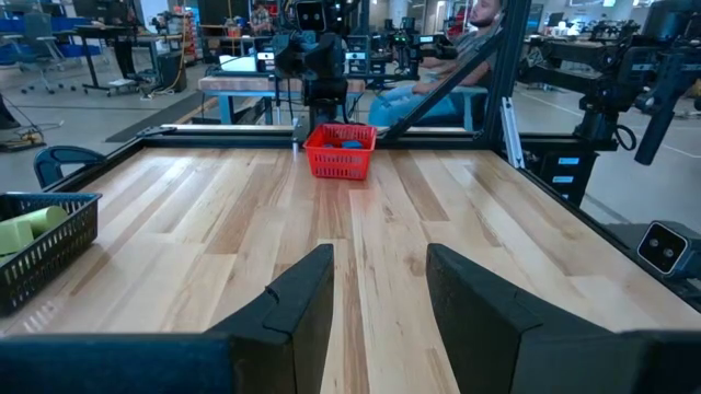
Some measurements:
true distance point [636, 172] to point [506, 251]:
134.5 in
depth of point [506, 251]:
16.4 in
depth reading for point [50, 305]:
12.5 in
